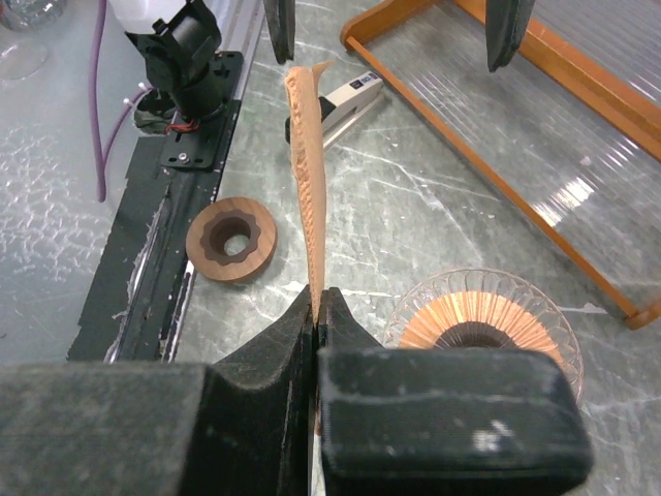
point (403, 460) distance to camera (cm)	3
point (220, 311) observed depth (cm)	44
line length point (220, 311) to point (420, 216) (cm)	24
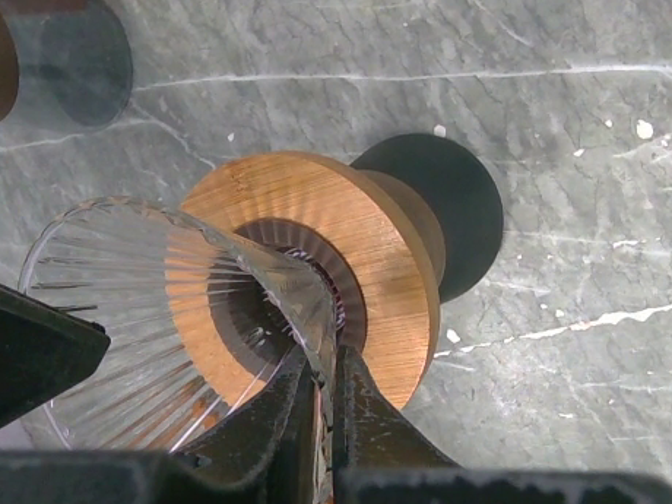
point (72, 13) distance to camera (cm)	35
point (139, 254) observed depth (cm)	18
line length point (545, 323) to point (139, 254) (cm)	21
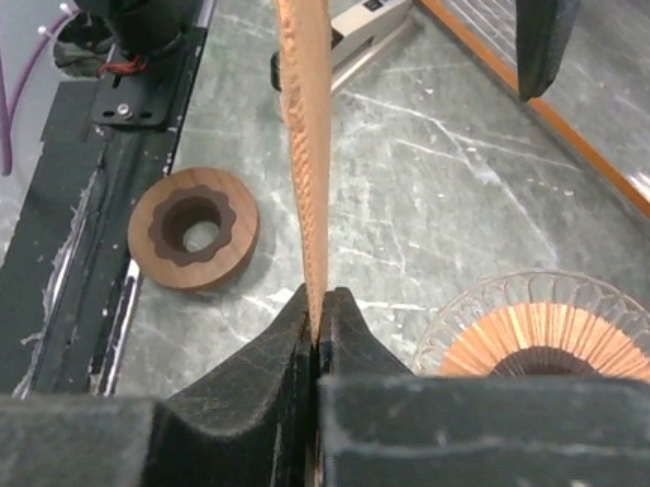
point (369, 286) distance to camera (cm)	44
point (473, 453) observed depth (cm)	3
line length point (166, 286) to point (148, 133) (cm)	16
